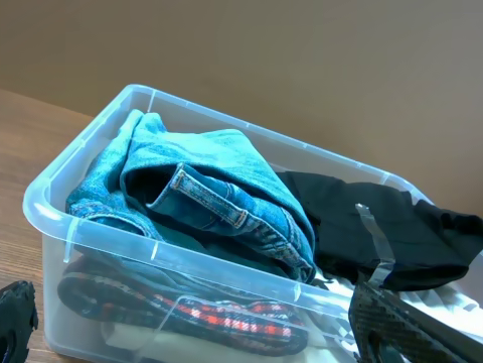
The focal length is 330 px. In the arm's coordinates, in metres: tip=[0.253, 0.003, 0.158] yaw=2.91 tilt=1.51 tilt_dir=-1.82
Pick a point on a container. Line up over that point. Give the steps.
Container: pixel (49, 202)
Where the gripper would land: below the picture
Gap right in the picture ≈ -0.068 m
Gap up in the picture ≈ 0.085 m
Picture right, in the arm's axes = (cos(yaw), sin(yaw)) = (cos(2.91), sin(2.91)) = (-0.973, 0.230)
Picture up, in the arm's axes = (-sin(yaw), cos(yaw)) = (-0.230, -0.973)
Move = gap right × picture right + gap up × picture up = -0.068 × (-0.973, 0.230) + 0.085 × (-0.230, -0.973) = (0.047, -0.098) m
Target = tip + move = (0.253, 0.003) + (0.047, -0.098) = (0.300, -0.095) m
Distance to move = √(0.047² + (-0.098)²) = 0.109 m
Lined up to begin with (within 0.02 m)? 0.109 ≥ 0.02, so no
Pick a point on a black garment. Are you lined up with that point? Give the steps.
Black garment: pixel (395, 232)
Where the gripper would land: below the picture
Gap right in the picture ≈ 0.210 m
Gap up in the picture ≈ 0.171 m
Picture right, in the arm's axes = (cos(yaw), sin(yaw)) = (cos(2.91), sin(2.91)) = (-0.973, 0.230)
Picture up, in the arm's axes = (-sin(yaw), cos(yaw)) = (-0.230, -0.973)
Move = gap right × picture right + gap up × picture up = 0.210 × (-0.973, 0.230) + 0.171 × (-0.230, -0.973) = (-0.244, -0.118) m
Target = tip + move = (0.253, 0.003) + (-0.244, -0.118) = (0.009, -0.115) m
Distance to move = √((-0.244)² + (-0.118)²) = 0.271 m
Lined up (within 0.02 m)? 0.271 ≥ 0.02, so no
